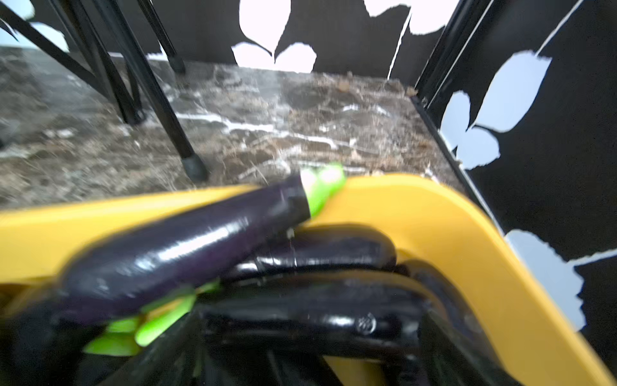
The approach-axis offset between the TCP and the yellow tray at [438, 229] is 3.0 inches.
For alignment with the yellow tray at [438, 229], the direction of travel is right.
